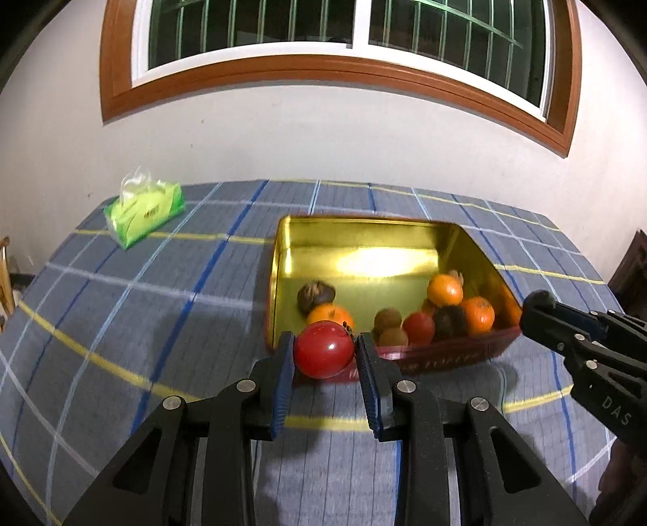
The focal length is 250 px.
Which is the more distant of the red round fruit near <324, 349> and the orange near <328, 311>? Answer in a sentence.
Between the red round fruit near <324, 349> and the orange near <328, 311>, the object deeper in the scene is the orange.

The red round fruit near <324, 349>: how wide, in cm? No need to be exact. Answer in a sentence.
The width of the red round fruit near <324, 349> is 3cm.

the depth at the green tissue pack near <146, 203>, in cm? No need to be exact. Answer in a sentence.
Measured from the camera, the green tissue pack near <146, 203> is 30cm away.

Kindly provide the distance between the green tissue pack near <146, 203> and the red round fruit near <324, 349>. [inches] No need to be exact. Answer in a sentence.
The segment joining the green tissue pack near <146, 203> and the red round fruit near <324, 349> has a length of 15in.

